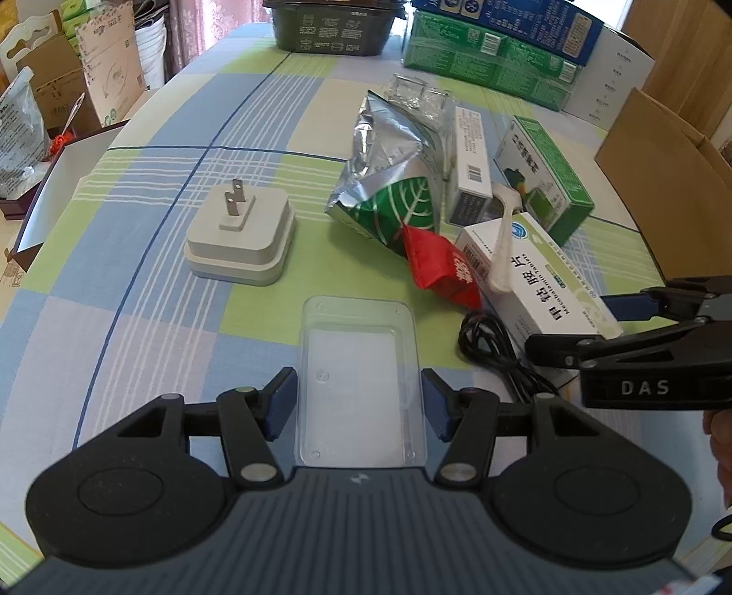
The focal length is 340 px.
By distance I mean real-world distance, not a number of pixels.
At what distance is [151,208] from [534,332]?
0.256 metres

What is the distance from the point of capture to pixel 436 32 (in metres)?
0.342

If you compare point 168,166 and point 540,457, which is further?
point 168,166

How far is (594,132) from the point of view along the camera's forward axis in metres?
0.402

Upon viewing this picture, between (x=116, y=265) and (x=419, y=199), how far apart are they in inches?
7.56

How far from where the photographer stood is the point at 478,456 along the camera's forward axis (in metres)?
0.068

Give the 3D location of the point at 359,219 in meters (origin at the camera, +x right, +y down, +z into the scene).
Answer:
(-0.004, -0.042, 0.173)

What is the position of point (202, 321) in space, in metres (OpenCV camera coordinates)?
(-0.090, 0.010, 0.175)

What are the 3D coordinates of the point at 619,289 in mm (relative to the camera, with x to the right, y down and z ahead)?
(209, -12, 234)

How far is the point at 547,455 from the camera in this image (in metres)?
0.062

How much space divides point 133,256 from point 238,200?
0.274 ft

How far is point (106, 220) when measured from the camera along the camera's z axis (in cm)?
19.6

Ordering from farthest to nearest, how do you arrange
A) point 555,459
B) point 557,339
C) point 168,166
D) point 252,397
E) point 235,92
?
point 235,92 → point 168,166 → point 557,339 → point 252,397 → point 555,459

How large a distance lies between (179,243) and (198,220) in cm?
3.5

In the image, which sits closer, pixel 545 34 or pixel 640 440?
pixel 640 440

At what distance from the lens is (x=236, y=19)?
806mm

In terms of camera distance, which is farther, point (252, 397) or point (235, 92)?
point (235, 92)

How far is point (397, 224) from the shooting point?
0.174 meters

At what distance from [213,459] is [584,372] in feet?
0.552

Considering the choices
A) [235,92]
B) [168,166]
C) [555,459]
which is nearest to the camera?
[555,459]

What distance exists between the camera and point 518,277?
0.577ft

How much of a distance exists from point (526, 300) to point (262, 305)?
14.1 centimetres

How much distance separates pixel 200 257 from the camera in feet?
0.575
